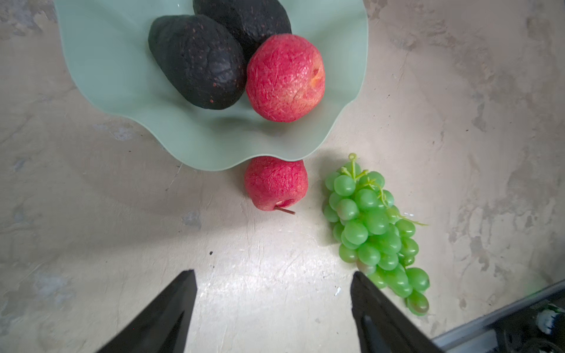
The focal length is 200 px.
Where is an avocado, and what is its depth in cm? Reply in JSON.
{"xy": [197, 52], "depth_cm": 13.4}
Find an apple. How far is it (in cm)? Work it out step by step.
Location: (285, 88)
Opposite edges: (247, 76), (324, 79)
Span in the image = sqrt((324 - 247)**2 + (79 - 76)**2) = 77 px
Physical span ~ 5.6 cm
Depth = focal length * physical span / span in the image = 200 * 5.6 / 77 = 14.5 cm
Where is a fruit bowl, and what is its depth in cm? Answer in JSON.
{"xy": [116, 74], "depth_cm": 13.2}
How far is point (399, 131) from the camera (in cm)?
25.7
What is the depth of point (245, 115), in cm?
19.6
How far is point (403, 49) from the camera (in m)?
0.271
